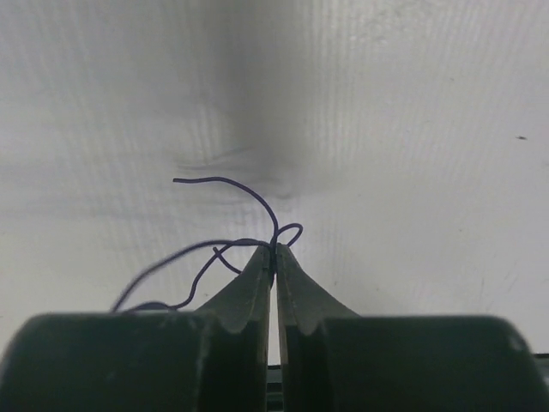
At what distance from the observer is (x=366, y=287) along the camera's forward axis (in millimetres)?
208

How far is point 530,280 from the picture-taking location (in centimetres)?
20.8

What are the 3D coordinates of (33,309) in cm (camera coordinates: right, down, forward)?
(-15.5, 6.3, 21.1)

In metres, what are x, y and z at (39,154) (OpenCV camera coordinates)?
(-0.106, -0.026, 0.150)

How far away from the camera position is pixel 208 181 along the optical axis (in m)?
0.160

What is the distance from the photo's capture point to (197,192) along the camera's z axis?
16.4 centimetres

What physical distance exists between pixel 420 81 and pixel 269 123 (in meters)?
0.064

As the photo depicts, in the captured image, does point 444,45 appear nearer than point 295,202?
Yes

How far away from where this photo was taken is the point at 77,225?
0.568 feet

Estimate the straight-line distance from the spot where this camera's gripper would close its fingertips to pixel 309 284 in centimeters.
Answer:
5.4

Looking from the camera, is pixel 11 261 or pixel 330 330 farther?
pixel 11 261

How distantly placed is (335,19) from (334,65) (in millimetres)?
16

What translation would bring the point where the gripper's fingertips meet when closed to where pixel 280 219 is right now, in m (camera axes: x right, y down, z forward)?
(0.004, -0.013, 0.025)

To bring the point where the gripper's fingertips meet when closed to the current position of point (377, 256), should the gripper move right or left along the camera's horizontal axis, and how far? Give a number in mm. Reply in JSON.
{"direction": "right", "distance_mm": 60}

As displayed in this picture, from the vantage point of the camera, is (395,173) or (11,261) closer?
(395,173)

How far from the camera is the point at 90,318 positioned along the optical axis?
34 mm

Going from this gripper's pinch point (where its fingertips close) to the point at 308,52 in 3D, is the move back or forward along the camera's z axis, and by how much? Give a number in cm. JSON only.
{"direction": "back", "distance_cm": 2.1}

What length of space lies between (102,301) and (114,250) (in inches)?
1.86

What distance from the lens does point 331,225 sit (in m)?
0.178

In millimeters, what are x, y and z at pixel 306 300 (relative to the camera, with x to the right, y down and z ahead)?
(8, 23, 84)

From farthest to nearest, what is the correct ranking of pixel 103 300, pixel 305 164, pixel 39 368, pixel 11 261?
pixel 103 300
pixel 11 261
pixel 305 164
pixel 39 368

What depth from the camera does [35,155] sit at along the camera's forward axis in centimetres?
15.0

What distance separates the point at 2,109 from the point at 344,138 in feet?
0.476

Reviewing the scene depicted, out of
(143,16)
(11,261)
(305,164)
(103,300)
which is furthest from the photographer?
(103,300)

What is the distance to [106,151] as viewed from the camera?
0.150 m

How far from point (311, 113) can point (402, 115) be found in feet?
0.130

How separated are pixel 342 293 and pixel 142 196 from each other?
131mm
